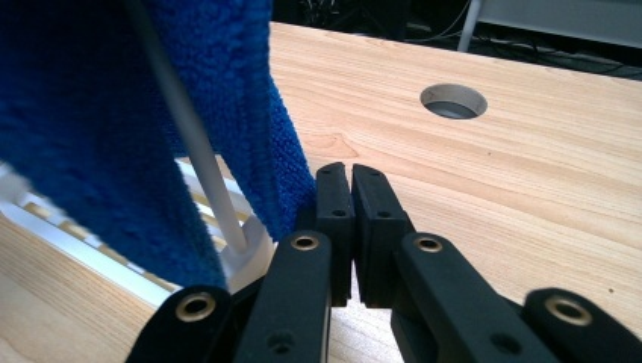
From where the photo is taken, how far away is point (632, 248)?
16.3 centimetres

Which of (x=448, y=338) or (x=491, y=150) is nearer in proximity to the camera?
(x=448, y=338)

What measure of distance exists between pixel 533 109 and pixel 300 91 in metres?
0.179

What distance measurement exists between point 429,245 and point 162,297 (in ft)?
0.375

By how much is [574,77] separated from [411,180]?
190mm

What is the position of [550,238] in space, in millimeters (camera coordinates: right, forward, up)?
(118, 168, -29)

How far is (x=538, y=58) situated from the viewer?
154.8 centimetres

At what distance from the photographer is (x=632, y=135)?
0.723 feet

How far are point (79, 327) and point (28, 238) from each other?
0.073 meters

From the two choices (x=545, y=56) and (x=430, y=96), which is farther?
(x=545, y=56)

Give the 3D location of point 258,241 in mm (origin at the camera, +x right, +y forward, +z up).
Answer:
(-26, 137, -25)

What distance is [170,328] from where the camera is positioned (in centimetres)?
5.1

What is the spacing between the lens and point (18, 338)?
145mm

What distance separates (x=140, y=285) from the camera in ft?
0.463

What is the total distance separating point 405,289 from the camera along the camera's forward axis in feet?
0.236

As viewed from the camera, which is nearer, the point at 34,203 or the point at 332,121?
the point at 34,203

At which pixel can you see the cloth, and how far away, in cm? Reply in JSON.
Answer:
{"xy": [292, 197], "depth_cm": 9.5}

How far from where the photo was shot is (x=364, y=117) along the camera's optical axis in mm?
246
